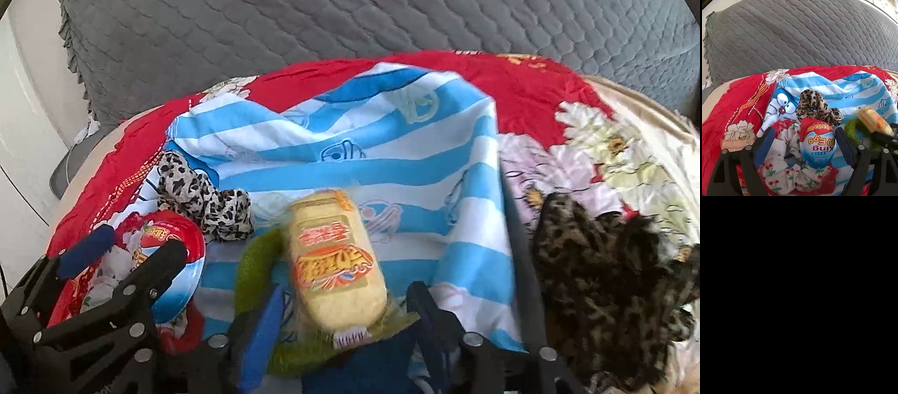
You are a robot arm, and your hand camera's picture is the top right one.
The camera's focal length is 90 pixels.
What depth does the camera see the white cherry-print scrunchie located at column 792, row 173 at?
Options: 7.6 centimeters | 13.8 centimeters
7.6 centimeters
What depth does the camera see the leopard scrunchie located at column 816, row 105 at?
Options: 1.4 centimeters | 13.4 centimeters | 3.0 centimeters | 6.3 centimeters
13.4 centimeters
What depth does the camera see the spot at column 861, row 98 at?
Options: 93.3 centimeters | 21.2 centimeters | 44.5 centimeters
21.2 centimeters
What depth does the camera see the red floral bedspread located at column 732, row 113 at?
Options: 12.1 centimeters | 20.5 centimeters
20.5 centimeters
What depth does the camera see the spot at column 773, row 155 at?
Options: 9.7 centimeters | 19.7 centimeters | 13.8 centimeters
9.7 centimeters
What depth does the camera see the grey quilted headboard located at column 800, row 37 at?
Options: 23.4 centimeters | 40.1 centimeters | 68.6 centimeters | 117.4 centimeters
40.1 centimeters
